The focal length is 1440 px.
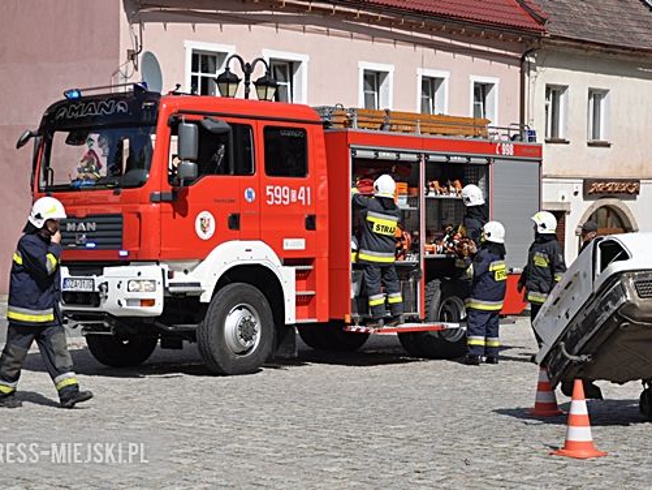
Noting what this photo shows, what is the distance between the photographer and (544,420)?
39.4 ft

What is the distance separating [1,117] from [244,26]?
15.1 ft

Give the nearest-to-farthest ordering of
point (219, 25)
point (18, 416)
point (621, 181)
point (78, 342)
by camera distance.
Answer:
point (18, 416) < point (78, 342) < point (219, 25) < point (621, 181)

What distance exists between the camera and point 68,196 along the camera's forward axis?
1523 centimetres

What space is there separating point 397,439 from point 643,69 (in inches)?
1036

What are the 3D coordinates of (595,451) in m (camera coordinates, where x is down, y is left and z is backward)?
(1.45, -1.90, -10.08)

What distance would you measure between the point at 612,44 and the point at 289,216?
1990 cm

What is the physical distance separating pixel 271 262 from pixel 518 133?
16.8 ft

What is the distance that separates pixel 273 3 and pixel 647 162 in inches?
544

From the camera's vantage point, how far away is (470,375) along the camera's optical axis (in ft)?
51.6

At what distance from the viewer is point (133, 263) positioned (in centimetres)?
1466

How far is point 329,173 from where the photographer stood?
16.1m

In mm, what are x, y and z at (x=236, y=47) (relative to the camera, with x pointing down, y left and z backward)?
(-3409, 1553, -24854)

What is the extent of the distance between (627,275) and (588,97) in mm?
24045

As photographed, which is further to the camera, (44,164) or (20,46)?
(20,46)

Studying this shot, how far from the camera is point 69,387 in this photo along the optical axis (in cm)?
1248

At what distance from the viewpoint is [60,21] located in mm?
24461

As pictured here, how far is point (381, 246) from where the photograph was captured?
53.0 feet

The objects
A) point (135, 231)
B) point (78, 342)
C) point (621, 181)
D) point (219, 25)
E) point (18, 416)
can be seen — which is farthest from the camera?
point (621, 181)

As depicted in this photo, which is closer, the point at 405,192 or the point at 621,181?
the point at 405,192

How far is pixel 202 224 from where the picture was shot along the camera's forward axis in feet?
48.8

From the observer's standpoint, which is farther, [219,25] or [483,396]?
[219,25]

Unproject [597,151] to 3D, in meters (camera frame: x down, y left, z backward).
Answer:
(-2.21, -6.47, -34.06)
